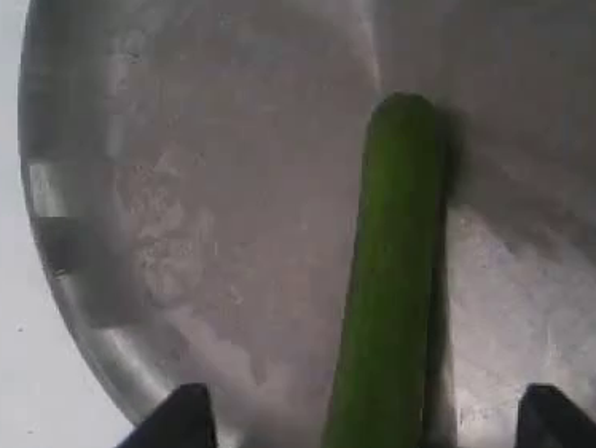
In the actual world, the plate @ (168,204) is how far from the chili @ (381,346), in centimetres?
9.8 centimetres
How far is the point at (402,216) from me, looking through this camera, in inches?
8.2 inches
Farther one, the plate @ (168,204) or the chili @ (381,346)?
the plate
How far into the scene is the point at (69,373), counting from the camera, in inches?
11.7 inches
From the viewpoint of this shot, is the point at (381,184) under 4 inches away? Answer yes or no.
no
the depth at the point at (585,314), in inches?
8.0 inches
